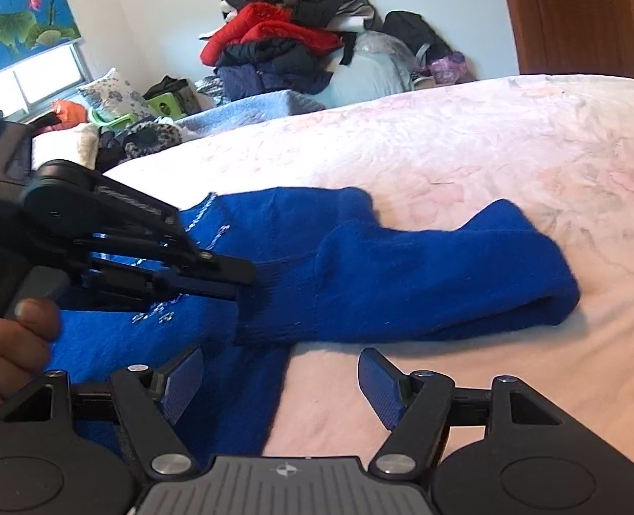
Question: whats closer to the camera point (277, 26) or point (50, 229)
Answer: point (50, 229)

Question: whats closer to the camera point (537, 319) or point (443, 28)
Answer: point (537, 319)

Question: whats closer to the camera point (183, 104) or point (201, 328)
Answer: point (201, 328)

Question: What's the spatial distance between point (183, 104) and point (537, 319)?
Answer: 272.8 centimeters

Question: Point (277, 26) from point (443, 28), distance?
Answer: 98.7 centimeters

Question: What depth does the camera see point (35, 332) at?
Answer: 14.3 centimeters

